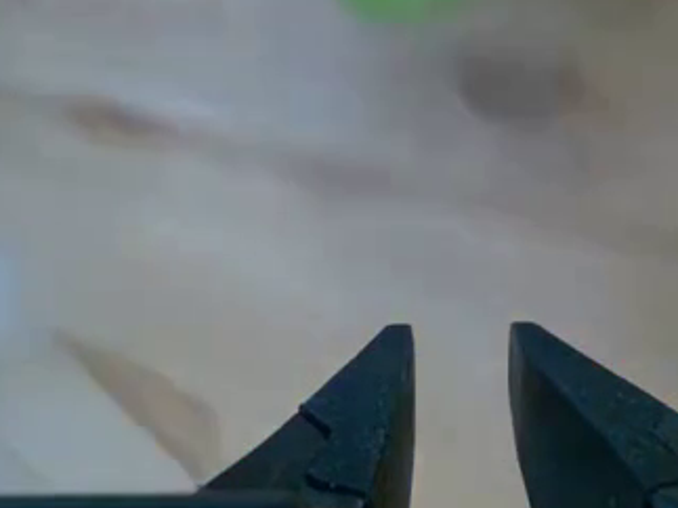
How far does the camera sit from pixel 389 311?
19.3 cm

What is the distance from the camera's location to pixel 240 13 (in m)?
0.23

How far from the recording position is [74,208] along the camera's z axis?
1.014 feet

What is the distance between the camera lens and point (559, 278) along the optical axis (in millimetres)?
157

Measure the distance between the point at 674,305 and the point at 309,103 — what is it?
0.392ft

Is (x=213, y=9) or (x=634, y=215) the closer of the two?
(x=634, y=215)

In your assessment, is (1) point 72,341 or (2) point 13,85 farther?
(2) point 13,85

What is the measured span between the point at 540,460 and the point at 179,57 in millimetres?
207

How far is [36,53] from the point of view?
1.057 ft

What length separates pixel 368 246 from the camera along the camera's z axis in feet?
0.64

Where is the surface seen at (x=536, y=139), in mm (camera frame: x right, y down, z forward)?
(47, -27, 158)

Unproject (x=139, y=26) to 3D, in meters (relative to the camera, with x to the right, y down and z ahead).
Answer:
(-0.075, -0.087, 0.265)

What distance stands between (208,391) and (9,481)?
0.19m

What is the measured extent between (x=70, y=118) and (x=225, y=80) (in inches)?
4.21

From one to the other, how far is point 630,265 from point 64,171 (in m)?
0.25

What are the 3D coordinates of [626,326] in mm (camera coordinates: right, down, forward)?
(64, 16, 147)

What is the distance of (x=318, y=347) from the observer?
0.21 m

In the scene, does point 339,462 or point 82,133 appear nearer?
point 339,462

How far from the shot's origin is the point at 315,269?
0.694 ft

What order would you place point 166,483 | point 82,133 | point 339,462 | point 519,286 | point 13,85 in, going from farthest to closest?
point 13,85, point 82,133, point 166,483, point 519,286, point 339,462

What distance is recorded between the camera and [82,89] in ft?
0.97

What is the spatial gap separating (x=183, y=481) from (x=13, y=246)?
160mm

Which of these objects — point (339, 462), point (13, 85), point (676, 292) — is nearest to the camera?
point (339, 462)
